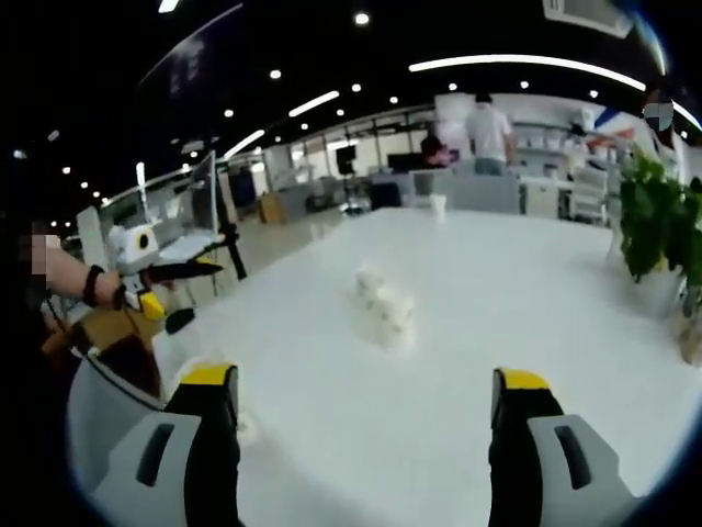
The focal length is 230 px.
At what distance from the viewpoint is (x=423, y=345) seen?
325mm

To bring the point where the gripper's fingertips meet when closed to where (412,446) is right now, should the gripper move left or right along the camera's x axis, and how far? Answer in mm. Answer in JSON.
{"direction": "right", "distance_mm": 40}

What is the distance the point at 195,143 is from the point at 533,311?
6.167 m

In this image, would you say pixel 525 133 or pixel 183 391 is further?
pixel 525 133

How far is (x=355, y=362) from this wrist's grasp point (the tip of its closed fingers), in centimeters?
20.6

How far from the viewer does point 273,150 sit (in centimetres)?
524.8

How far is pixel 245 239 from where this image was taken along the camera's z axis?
4.388 meters

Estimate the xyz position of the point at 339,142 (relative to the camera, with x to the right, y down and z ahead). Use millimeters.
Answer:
(-604, -3202, 5333)

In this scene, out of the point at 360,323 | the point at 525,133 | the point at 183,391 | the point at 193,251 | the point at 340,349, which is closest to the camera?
the point at 183,391

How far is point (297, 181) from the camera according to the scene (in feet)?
17.213

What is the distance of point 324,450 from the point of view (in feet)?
0.633

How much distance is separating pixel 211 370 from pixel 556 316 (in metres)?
0.462

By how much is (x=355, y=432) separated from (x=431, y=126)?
3.399 metres

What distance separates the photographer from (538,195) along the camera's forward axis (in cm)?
197.6

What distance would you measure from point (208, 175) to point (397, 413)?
0.701 metres

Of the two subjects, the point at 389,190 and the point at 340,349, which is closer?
the point at 340,349

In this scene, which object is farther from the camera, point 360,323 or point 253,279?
point 253,279

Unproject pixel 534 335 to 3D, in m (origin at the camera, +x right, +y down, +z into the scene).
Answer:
(0.268, 0.106, 0.281)

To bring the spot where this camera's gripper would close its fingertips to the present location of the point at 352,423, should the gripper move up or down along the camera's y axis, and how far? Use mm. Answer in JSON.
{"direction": "down", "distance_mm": 124}

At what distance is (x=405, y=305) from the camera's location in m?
0.310

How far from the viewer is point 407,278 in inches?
20.31

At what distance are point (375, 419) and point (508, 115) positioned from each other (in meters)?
5.126

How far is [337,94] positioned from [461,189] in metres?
4.070

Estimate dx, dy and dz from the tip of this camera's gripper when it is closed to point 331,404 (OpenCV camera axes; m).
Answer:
(-0.050, 0.115, 0.125)

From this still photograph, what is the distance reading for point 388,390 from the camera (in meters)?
0.263

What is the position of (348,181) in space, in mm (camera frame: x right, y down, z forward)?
(-339, -1961, 5079)

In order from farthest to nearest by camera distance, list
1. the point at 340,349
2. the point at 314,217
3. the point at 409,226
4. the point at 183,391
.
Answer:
the point at 314,217
the point at 409,226
the point at 340,349
the point at 183,391
